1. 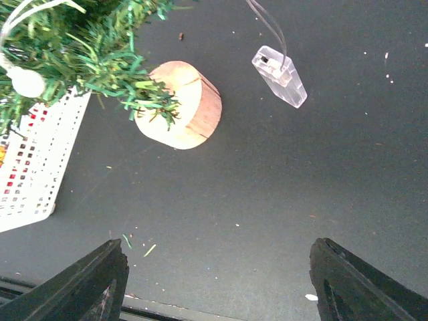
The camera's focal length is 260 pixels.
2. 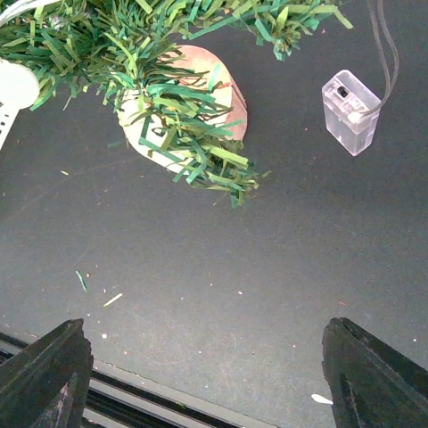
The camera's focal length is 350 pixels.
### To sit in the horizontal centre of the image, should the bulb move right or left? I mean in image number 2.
Right.

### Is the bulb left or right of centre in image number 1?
Left.

